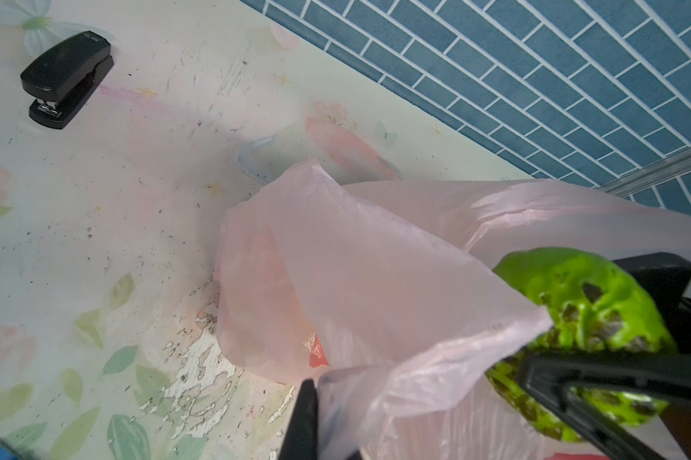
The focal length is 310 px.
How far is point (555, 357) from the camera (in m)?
0.111
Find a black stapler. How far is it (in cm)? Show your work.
Position in the image: (62, 78)
Edges: (29, 115), (99, 35)
Span in the image = sqrt((99 - 29)^2 + (115 - 35)^2) = 106 px
Actual span: about 10.4 cm
Distance = focal length * actual span / span in the image = 310 * 10.4 / 106 = 30.4 cm
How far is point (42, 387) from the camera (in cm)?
23.3
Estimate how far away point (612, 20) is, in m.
0.490
